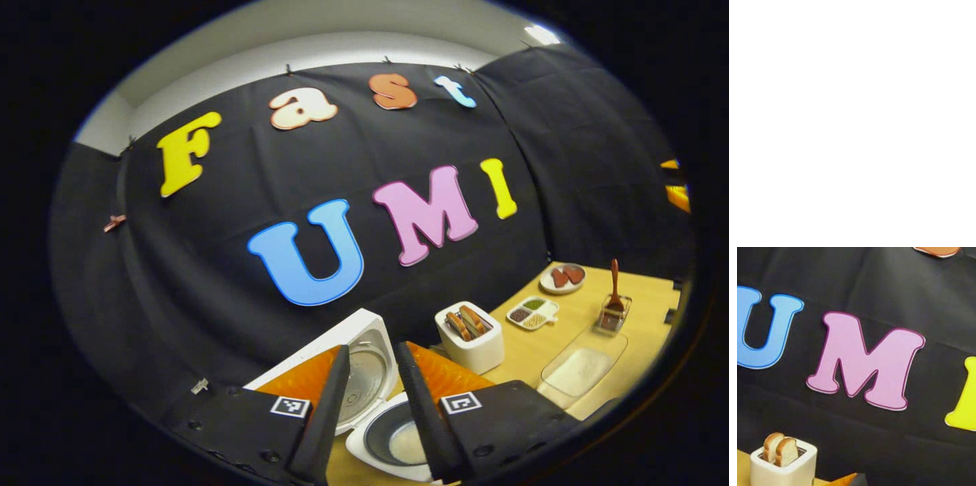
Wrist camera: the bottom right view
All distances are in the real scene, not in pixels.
The segment joining the spot at x=773, y=318 and the spot at x=937, y=426 has a length of 29.4 inches.
In camera coordinates, the spot at x=973, y=334 has a depth of 33.5 inches.
The spot at x=773, y=318 sits 35.4 inches from the camera.
